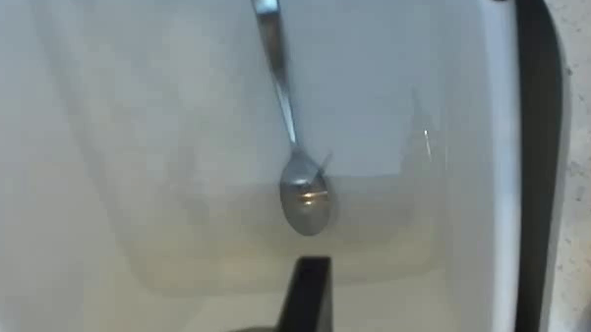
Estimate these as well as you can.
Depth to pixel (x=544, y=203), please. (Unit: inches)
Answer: Roughly 13.8 inches.
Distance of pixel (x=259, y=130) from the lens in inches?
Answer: Roughly 21.7 inches.
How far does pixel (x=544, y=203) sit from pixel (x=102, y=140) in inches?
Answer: Roughly 13.2 inches.
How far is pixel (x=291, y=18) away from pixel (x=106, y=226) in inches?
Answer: Roughly 8.6 inches.
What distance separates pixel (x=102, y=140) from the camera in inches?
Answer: Roughly 21.8 inches.
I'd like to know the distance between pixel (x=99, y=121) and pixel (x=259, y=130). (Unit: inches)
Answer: Roughly 4.5 inches.
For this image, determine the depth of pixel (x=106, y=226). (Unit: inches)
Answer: Roughly 22.6 inches.
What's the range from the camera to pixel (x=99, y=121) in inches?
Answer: Roughly 21.4 inches.
